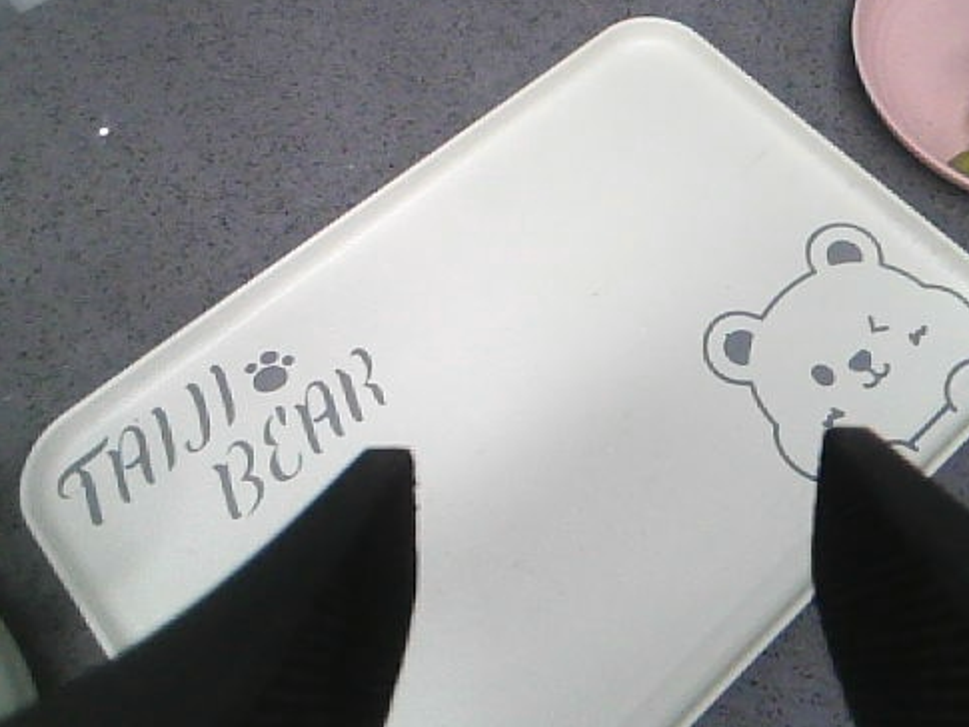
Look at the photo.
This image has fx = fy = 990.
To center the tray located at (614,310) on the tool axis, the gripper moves 0.4 in right and 4.5 in down.
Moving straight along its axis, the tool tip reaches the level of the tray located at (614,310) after 11.9 in.
